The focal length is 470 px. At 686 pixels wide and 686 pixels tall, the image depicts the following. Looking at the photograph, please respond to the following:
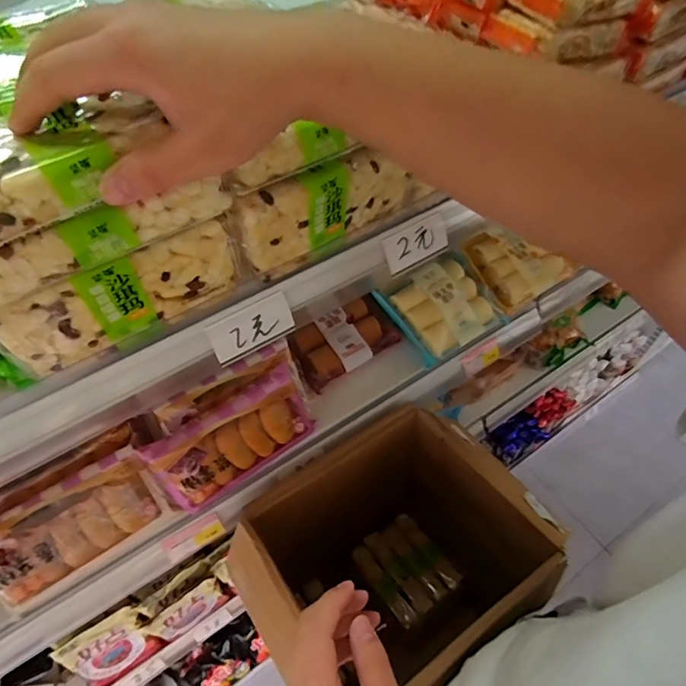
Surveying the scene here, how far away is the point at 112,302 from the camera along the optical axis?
30.3 centimetres

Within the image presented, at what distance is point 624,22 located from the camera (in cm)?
45.0

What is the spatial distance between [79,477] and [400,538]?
1.753ft

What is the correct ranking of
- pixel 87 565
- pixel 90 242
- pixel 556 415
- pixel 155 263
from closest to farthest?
pixel 90 242 → pixel 155 263 → pixel 87 565 → pixel 556 415

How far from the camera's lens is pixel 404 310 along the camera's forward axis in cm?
67.2

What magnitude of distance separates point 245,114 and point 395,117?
0.080 metres

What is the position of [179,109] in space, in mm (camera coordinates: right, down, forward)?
(-82, -117, 235)

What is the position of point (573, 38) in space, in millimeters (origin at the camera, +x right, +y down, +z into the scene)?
(214, -283, 435)

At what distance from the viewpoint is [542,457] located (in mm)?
1854

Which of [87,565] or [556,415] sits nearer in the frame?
[87,565]

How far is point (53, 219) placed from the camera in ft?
0.819

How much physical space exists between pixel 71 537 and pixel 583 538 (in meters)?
1.478

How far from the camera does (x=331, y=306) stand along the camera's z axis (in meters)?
0.673

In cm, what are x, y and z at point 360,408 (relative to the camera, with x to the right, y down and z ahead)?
(2.4, 9.1, 64.9)

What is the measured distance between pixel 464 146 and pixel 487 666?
41.5cm

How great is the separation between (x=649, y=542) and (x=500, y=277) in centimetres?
43.8

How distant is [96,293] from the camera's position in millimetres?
290

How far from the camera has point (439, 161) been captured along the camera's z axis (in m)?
0.270

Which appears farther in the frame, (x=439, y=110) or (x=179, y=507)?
(x=179, y=507)

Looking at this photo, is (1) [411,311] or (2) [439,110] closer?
(2) [439,110]

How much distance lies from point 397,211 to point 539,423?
1.171 metres

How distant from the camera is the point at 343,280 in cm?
42.6

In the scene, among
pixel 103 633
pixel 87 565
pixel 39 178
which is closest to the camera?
pixel 39 178
